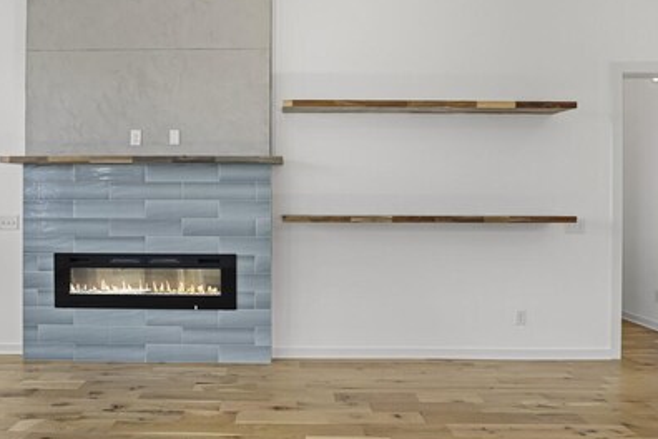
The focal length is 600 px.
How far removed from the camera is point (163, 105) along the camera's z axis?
4506 millimetres

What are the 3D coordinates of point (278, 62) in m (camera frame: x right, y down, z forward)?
(-0.40, -1.22, 4.63)

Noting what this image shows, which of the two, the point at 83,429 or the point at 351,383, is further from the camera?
the point at 351,383

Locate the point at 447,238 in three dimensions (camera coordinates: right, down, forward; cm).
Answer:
(91, 14, 477)

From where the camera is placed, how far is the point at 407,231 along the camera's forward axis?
4.73 m

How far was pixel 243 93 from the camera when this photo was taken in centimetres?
455

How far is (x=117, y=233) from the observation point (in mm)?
4464

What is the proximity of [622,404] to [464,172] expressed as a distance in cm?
189

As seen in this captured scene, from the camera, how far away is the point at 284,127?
464cm

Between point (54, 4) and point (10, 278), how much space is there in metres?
2.16

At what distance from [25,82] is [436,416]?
3.78 m

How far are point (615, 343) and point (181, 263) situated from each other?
339cm

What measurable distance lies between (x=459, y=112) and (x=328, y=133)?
39.4 inches

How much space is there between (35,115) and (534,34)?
3905 mm

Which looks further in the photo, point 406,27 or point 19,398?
point 406,27

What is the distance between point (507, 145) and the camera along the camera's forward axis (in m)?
4.77

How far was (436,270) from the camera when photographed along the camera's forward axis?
15.6 feet

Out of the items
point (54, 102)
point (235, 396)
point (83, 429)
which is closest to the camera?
point (83, 429)

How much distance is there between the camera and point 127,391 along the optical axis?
3.82 m

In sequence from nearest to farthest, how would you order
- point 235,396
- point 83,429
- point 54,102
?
point 83,429
point 235,396
point 54,102

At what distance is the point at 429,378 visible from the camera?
14.0 ft

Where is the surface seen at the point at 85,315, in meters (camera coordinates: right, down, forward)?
(-1.85, 0.72, 4.48)

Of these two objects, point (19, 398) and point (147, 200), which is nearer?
point (19, 398)
